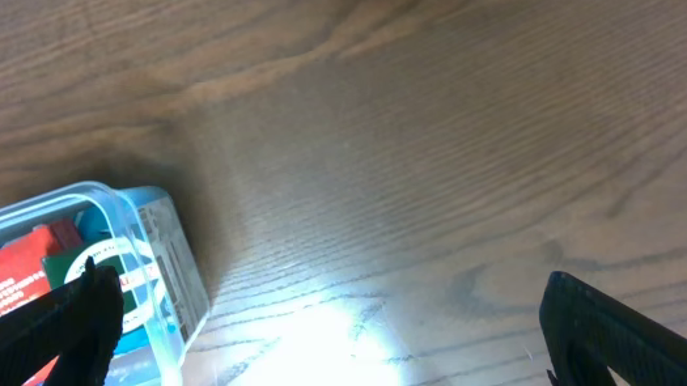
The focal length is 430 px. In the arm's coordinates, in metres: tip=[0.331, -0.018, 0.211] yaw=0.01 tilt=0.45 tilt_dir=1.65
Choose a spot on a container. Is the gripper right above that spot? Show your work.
Container: pixel (135, 210)
Where the gripper would land: (341, 200)
Gap right in the picture ≈ -0.123 m
Gap up in the picture ≈ 0.000 m
Picture right, in the arm's axes = (cos(yaw), sin(yaw)) = (cos(0.01), sin(0.01)) = (1.000, 0.010)
Picture up, in the arm's axes = (-sin(yaw), cos(yaw)) = (-0.010, 1.000)
Move = gap right · picture right + gap up · picture up = -0.123 · (1.000, 0.010) + 0.000 · (-0.010, 1.000) = (-0.123, -0.001) m
New position = tip + move = (0.331, -0.018) + (-0.123, -0.001) = (0.208, -0.019) m
Distance to move = √((-0.123)² + (-0.001)²) = 0.123 m
Lined up (within 0.02 m)? 0.123 ≥ 0.02, so no
